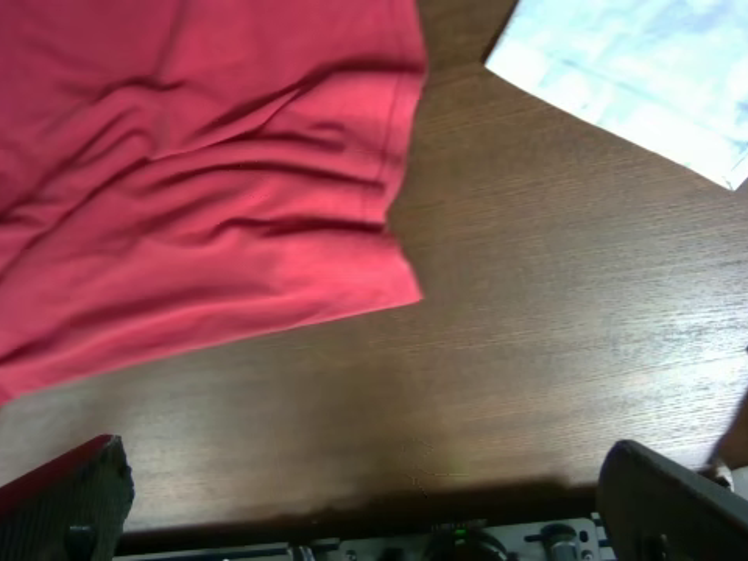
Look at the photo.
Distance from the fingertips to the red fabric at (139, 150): 34 cm.
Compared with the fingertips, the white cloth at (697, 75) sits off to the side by 20 cm to the right.
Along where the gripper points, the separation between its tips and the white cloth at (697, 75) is 25 cm.
